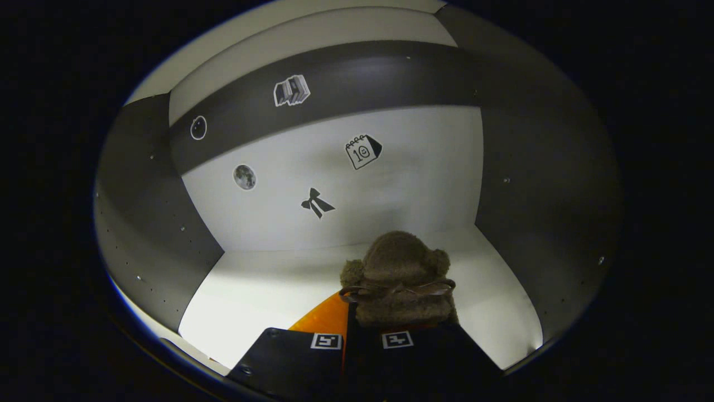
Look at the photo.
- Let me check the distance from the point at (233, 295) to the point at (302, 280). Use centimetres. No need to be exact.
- The distance is about 13 centimetres.
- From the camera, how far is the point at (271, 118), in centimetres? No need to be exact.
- Roughly 18 centimetres.
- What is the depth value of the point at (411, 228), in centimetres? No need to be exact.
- It's roughly 26 centimetres from the lens.
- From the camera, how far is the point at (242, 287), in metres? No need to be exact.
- Around 0.21 metres.
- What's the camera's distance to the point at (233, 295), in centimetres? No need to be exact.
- 20 centimetres from the camera.
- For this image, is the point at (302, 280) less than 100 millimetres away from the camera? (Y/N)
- N
